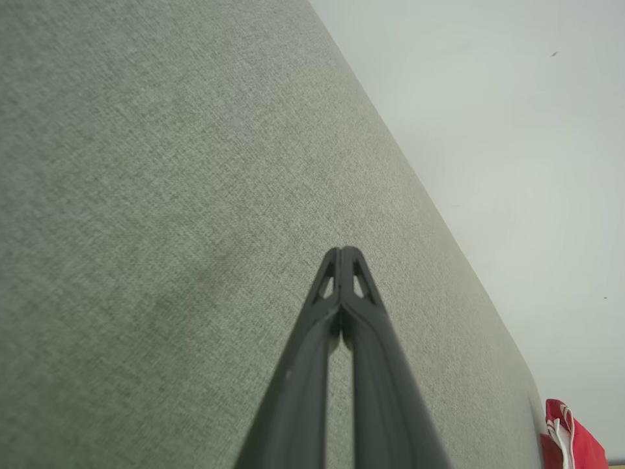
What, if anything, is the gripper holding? The gripper does not appear to be holding anything.
Report the depth value at pixel (x=506, y=89). It's 45.5cm away.
How far away from the viewer does pixel (x=265, y=370) sit? Close to 13.3cm.
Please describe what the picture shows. The picture shows dark gripper fingers in front of a broad, plain grey-green surface, with a pale white area at the upper right and a red and white item at the lower right edge.
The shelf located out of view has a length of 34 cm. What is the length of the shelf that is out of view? 34 cm
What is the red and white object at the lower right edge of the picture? It appears to be a piece of red fabric with white parts, although only a portion of it is visible.
